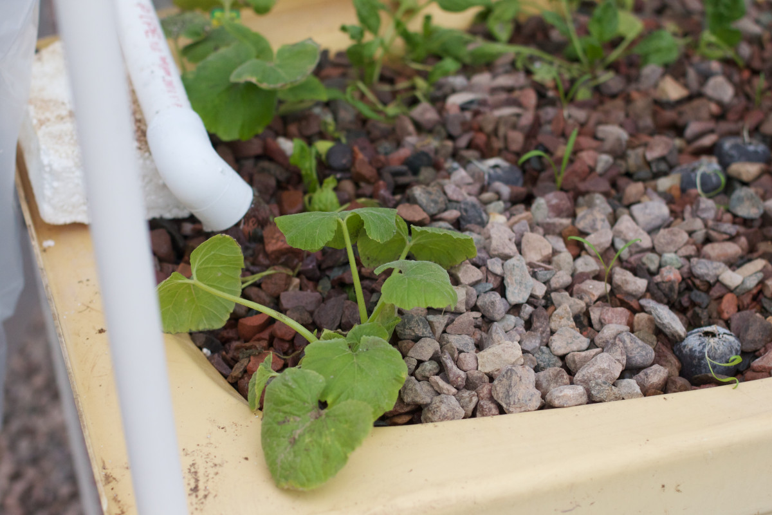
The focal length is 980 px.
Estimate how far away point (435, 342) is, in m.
0.649
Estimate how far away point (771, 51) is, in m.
1.016
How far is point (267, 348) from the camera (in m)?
0.680
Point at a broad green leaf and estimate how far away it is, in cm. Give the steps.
Location: (308, 430)
Opposite edges: (305, 370), (312, 487)
Size in the image = √((312 - 305)² + (487 - 370)²) = 117 px
True size ≈ 6.7 cm
Depth = focal length · true size / size in the image = 980 · 6.7 / 117 = 56.1 cm
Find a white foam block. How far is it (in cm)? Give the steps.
Location: (64, 150)
Opposite edges: (30, 86), (147, 217)
Size in the image = √((147 - 30)² + (217 - 86)²) = 176 px
True size ≈ 13.6 cm
Depth = focal length · true size / size in the image = 980 · 13.6 / 176 = 75.7 cm
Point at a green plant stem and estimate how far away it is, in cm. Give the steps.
Location: (257, 308)
Opposite edges: (189, 279), (317, 339)
Size in the image = √((317 - 189)² + (339 - 279)²) = 141 px
True size ≈ 9.2 cm
Depth = focal length · true size / size in the image = 980 · 9.2 / 141 = 63.9 cm
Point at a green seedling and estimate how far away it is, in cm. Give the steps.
Location: (329, 358)
Opposite edges: (262, 446), (401, 219)
Size in the image = √((401 - 262)² + (446 - 219)²) = 266 px
True size ≈ 16.0 cm
Depth = focal length · true size / size in the image = 980 · 16.0 / 266 = 58.9 cm
